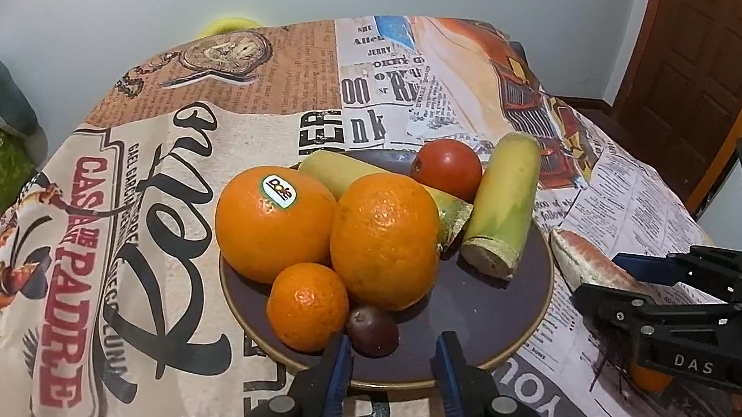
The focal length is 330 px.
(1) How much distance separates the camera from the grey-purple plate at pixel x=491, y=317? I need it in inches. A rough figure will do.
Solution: 6 in, roughly.
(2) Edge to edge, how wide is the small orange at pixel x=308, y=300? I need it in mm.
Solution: 32 mm or so.
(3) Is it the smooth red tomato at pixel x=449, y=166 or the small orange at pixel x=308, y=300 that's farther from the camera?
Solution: The smooth red tomato, it's more distant.
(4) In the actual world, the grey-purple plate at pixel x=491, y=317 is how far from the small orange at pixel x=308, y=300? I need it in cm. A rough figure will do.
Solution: approx 9 cm
